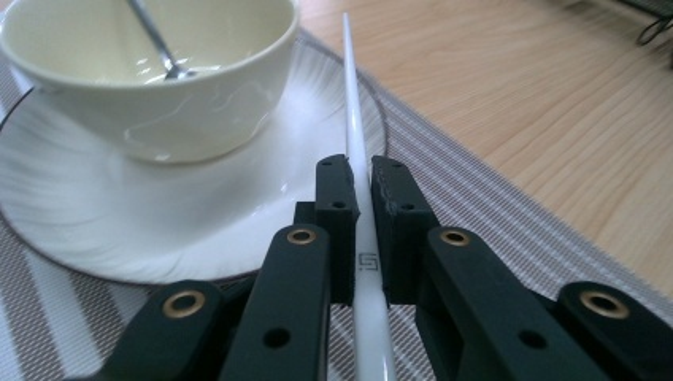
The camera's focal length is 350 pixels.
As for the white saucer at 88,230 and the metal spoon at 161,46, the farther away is the metal spoon.
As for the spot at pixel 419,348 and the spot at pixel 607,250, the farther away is the spot at pixel 607,250.
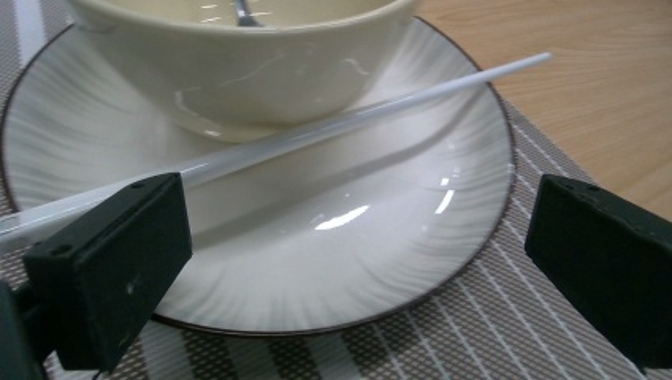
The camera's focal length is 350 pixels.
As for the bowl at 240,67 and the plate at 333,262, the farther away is the plate.
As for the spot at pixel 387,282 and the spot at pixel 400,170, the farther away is the spot at pixel 400,170.
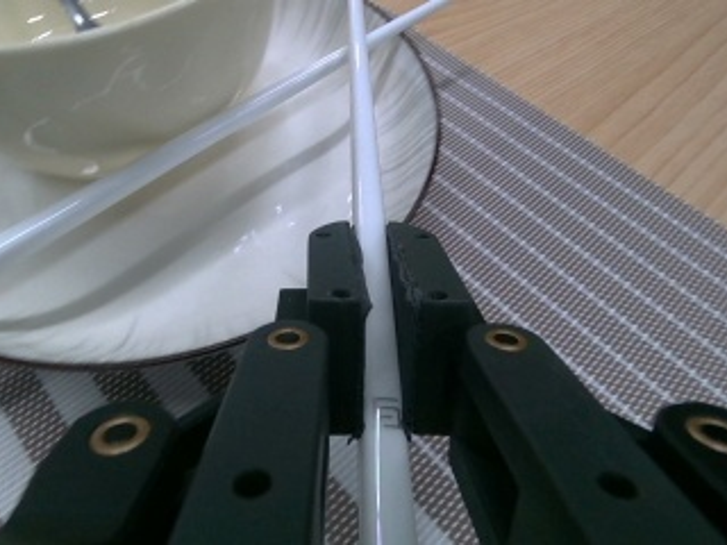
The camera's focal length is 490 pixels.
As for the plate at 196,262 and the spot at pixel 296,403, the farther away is the plate at 196,262.
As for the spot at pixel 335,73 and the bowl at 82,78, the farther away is the spot at pixel 335,73.
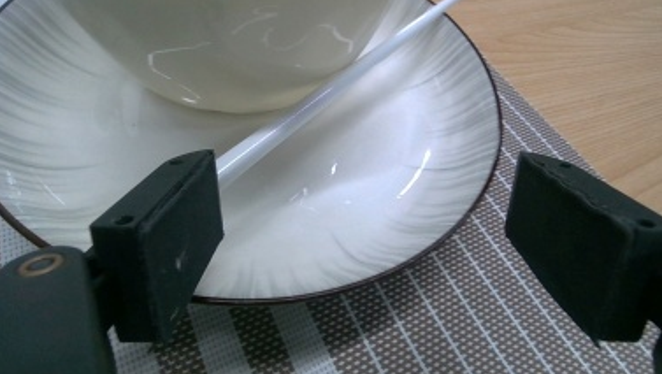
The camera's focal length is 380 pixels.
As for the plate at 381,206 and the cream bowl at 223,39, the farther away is the plate.
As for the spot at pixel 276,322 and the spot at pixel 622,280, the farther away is the spot at pixel 276,322.
